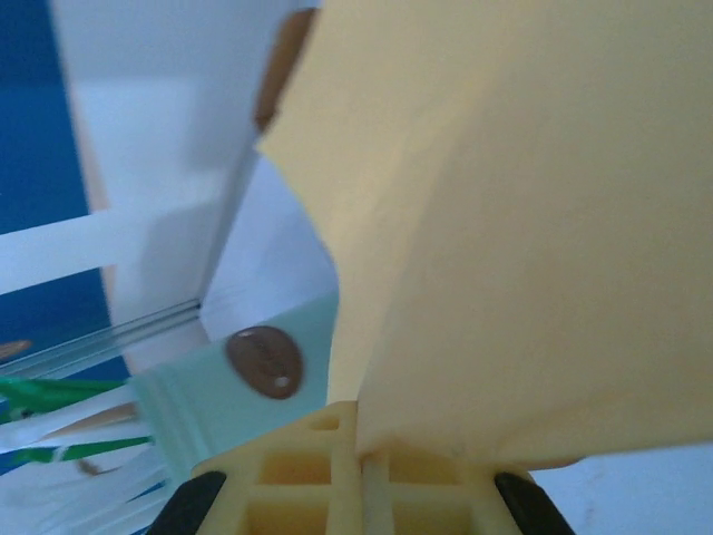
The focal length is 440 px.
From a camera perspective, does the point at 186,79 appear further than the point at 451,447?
Yes

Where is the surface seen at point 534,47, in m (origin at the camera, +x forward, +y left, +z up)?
(0.131, -0.054, 0.066)

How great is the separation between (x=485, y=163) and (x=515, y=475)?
0.107m

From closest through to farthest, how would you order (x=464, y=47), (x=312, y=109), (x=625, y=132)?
(x=625, y=132)
(x=464, y=47)
(x=312, y=109)

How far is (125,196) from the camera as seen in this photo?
0.410 m

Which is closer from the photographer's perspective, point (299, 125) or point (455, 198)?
point (455, 198)

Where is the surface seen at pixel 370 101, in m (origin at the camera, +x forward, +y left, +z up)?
(0.184, -0.007, 0.070)

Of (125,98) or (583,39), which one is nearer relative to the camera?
(583,39)

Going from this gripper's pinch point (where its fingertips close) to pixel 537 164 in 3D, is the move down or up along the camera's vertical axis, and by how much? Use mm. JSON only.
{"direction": "up", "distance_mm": 65}

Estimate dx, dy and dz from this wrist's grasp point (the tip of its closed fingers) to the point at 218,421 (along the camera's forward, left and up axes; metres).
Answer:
(0.134, 0.072, -0.047)

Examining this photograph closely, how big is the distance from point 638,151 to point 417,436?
0.096m

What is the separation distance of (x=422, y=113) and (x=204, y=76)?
0.223 meters

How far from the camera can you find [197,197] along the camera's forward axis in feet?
1.563

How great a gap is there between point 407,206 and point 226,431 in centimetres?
15.0

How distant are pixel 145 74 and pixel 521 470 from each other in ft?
1.068

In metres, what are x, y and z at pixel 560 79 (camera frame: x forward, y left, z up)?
(0.127, -0.060, 0.055)

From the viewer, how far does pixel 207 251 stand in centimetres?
62.7

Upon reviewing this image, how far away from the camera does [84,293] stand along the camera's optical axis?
558 millimetres

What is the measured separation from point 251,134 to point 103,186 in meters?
0.139

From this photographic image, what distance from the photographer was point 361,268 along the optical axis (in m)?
0.194

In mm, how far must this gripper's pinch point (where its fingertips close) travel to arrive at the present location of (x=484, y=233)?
76

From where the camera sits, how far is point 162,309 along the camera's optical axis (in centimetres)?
76.1

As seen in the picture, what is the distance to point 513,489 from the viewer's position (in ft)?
0.195

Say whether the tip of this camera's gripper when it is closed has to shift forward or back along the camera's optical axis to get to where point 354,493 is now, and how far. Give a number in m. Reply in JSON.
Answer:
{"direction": "back", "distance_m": 0.035}

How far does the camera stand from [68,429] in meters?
0.232

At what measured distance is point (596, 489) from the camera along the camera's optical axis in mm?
203

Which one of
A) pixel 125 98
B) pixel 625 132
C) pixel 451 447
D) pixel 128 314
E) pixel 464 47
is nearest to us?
pixel 451 447
